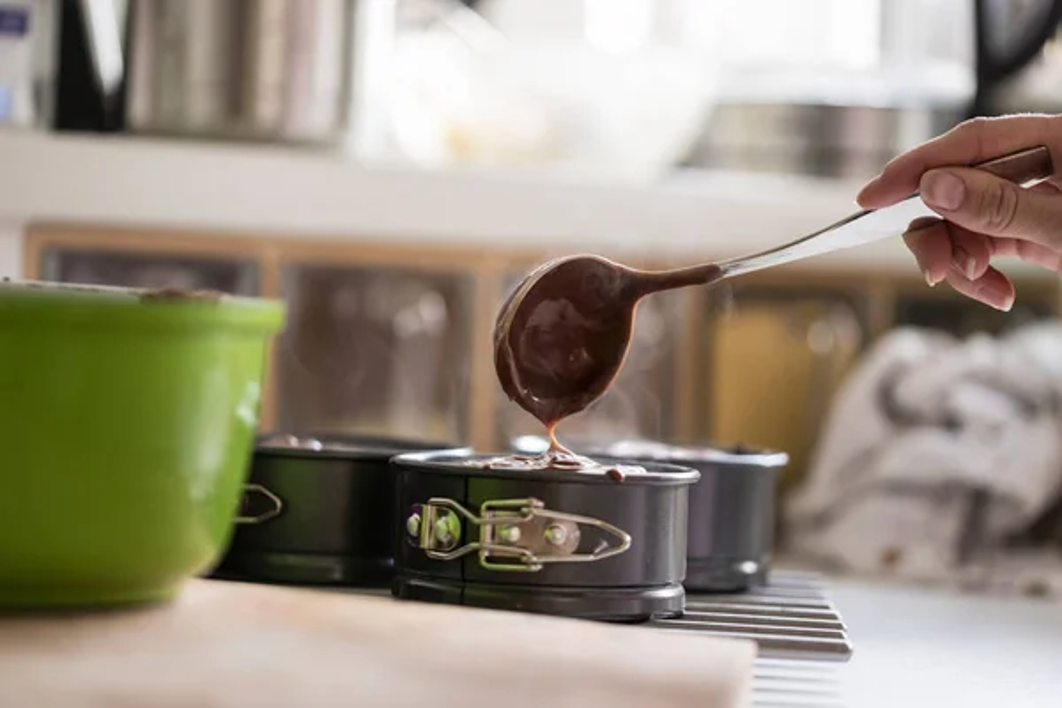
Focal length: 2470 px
**how long is the thing, the dark baking tin at pixel [554, 581]**
10.5 cm.

**What's the overall length of the metal clasp at pixel [508, 533]?**
Looks like 8.1 cm.

